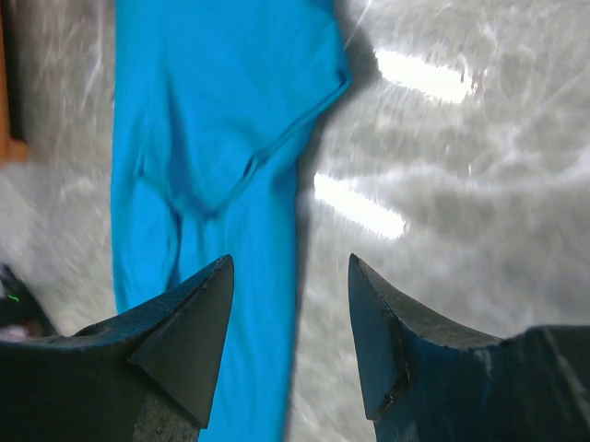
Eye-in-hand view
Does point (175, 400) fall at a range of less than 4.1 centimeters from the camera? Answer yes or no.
no
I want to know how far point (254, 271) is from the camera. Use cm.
Close to 25 centimeters.
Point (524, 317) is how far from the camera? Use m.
Estimated at 0.16 meters.
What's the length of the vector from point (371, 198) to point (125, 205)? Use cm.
Best guess: 25 centimeters.
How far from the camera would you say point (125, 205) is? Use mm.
It's about 341 millimeters away.
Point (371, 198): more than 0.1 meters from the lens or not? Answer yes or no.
yes
